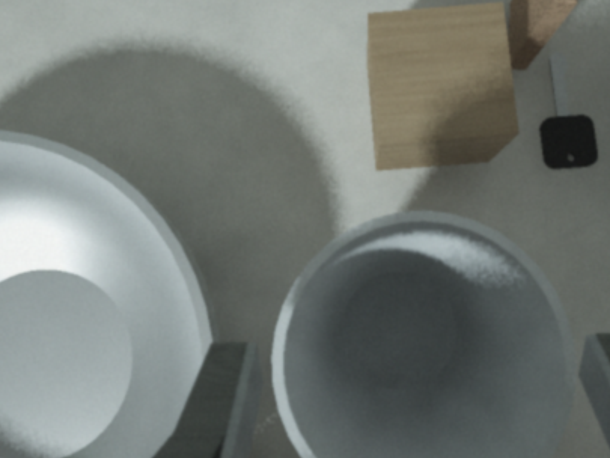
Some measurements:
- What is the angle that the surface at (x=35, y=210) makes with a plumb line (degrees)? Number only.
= 57
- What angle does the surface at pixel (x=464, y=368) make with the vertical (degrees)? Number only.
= 7
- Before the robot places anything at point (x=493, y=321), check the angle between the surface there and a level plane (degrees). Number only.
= 83
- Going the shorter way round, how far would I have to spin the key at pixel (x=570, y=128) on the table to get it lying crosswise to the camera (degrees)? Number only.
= 86
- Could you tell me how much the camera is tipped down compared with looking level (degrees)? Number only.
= 82
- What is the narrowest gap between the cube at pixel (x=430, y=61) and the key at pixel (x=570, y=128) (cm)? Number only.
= 2.6
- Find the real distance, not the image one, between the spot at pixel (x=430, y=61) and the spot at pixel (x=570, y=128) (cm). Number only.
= 9.0
